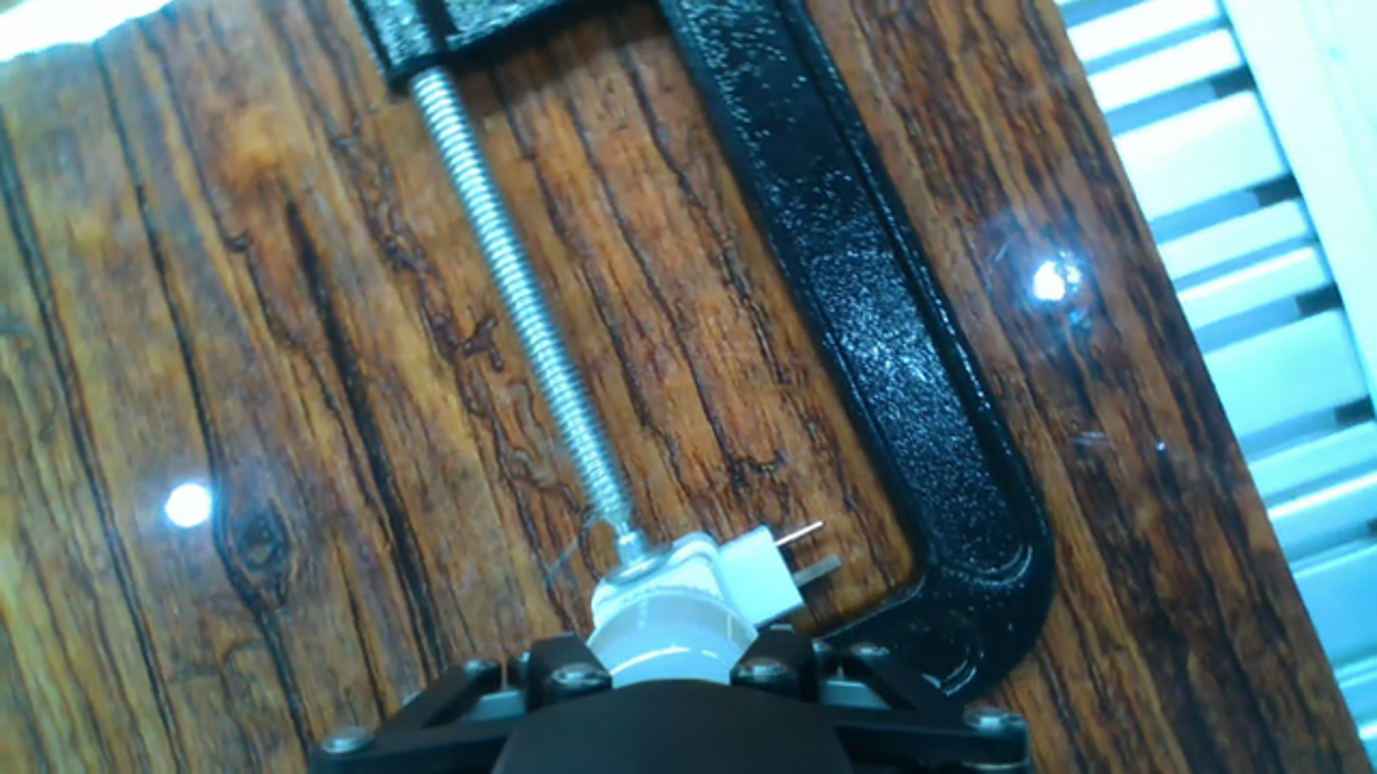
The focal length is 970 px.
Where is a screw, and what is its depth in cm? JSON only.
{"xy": [433, 84], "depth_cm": 31.6}
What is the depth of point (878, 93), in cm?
33.1
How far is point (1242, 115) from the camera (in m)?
0.330
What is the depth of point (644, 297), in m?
0.334
